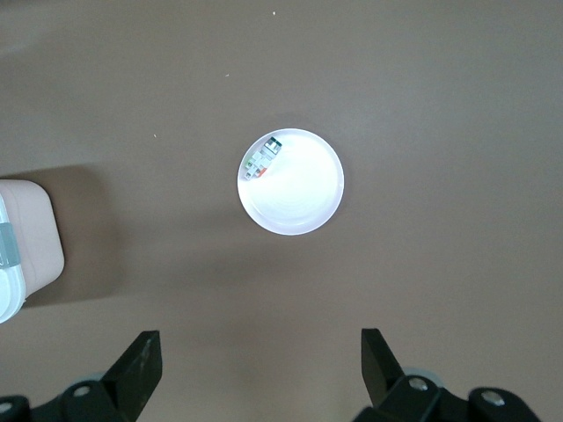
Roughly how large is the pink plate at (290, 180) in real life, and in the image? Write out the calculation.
Real size ≈ 18.5 cm
Opposite edges: (291, 128), (291, 235)
Size in pixels = 235 − 128 = 107 px
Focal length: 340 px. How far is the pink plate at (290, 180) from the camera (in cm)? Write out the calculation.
Depth = focal length × real size ÷ size in pixels = 340 × 18.5 ÷ 107 = 58.8 cm
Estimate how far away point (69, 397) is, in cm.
10.1
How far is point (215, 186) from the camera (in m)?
0.616
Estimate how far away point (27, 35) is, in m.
0.596
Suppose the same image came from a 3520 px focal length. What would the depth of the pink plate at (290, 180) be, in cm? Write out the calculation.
Depth = focal length × real size ÷ size in pixels = 3520 × 18.5 ÷ 107 = 608.6 cm
